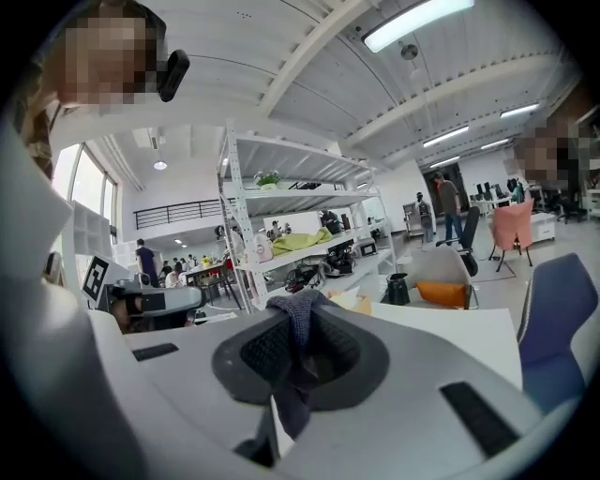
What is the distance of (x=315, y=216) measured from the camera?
4.67 m

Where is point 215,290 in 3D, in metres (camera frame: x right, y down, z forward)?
(-1.941, 1.184, 2.660)

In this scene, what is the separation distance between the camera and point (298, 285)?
1.10 meters

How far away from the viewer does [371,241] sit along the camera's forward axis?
1862 mm

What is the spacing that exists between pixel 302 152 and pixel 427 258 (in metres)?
1.35

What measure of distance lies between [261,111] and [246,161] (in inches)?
41.95

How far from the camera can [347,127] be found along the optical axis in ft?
7.38

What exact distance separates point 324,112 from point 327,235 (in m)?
2.07

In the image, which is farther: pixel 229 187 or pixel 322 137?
pixel 229 187

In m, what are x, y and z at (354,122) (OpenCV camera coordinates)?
(0.928, -2.098, 2.121)

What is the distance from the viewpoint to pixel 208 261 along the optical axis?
2242 mm

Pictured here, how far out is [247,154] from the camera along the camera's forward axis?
98.0 centimetres

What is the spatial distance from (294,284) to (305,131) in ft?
7.04

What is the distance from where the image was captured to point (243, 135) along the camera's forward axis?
784mm

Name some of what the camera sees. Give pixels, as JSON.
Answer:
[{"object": "dark cloth", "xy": [297, 323]}]

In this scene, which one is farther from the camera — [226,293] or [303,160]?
[226,293]

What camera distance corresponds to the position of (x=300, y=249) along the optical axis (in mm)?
1028

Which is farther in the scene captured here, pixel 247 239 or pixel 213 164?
pixel 213 164
